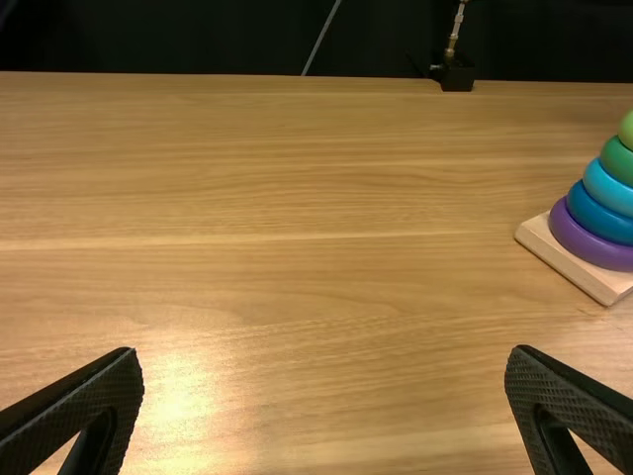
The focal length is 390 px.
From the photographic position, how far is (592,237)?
27.2 cm

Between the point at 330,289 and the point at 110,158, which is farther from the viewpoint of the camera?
the point at 110,158

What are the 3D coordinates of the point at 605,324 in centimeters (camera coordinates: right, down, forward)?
(19.8, 6.1, 26.5)

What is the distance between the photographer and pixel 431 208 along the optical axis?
35.3 centimetres

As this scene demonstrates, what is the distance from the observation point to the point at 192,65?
60.4 centimetres

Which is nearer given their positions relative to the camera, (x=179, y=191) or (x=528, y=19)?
(x=179, y=191)

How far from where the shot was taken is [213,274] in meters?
0.28

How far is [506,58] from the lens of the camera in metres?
0.67

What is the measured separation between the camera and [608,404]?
0.06 m

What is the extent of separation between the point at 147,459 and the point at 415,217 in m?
0.26

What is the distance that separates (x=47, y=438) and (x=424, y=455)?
18.7 cm

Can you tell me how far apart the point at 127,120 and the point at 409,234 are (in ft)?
1.15

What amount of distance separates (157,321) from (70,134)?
28.9 centimetres

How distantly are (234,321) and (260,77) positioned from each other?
42.7cm

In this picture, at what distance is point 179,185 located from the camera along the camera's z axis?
35.8 centimetres

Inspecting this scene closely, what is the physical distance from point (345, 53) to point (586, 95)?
0.38m

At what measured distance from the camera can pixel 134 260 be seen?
0.29 m

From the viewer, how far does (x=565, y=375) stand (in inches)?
2.70

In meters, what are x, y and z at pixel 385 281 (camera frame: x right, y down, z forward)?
(0.048, 0.034, 0.284)

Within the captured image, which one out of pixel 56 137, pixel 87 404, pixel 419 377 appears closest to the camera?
pixel 87 404

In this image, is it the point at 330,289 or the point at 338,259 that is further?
the point at 338,259

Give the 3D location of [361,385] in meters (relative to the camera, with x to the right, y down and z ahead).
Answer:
(0.024, 0.086, 0.223)

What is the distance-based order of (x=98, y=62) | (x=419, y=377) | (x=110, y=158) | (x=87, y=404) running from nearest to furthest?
(x=87, y=404) < (x=419, y=377) < (x=110, y=158) < (x=98, y=62)
